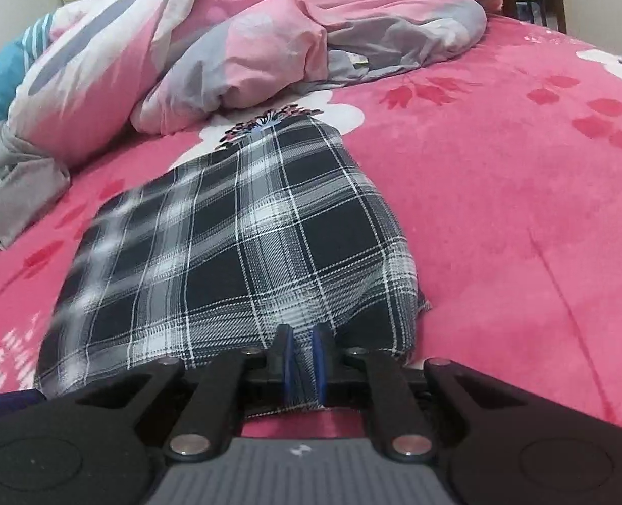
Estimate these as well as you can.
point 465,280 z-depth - 17.5 cm
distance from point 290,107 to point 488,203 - 32.3 cm
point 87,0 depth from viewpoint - 58.8 cm
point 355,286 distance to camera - 16.2 cm
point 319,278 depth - 16.4 cm
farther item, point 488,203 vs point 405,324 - point 488,203
